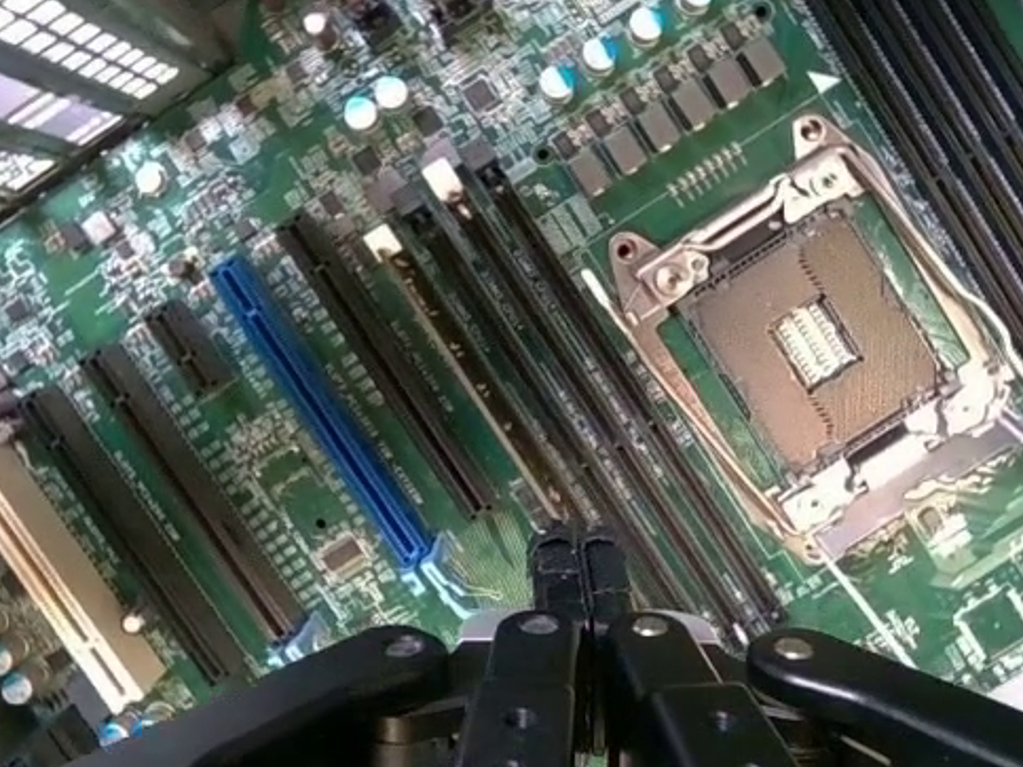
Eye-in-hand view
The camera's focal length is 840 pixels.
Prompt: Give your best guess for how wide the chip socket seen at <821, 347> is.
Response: around 47mm

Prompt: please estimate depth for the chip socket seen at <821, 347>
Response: around 215mm

